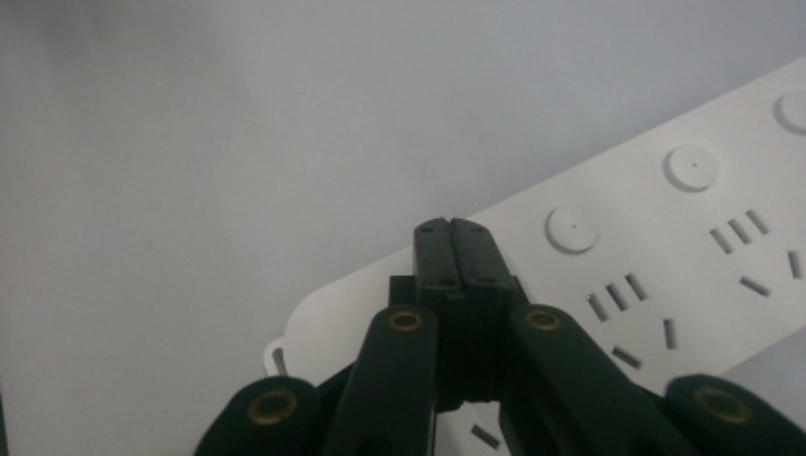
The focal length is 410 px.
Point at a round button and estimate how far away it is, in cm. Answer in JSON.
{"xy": [573, 228], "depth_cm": 11.5}
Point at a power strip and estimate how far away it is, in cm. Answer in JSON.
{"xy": [702, 236], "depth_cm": 11.4}
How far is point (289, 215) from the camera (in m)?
0.15
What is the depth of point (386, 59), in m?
0.17
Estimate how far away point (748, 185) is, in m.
0.12
